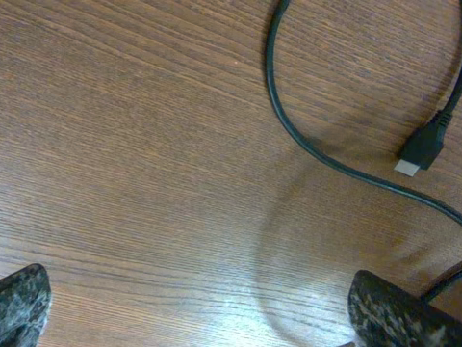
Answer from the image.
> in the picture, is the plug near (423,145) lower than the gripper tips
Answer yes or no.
No.
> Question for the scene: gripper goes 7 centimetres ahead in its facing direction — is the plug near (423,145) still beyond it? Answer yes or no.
Yes.
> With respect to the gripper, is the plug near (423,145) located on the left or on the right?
Right.
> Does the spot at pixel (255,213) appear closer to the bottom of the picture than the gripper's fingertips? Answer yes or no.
No.
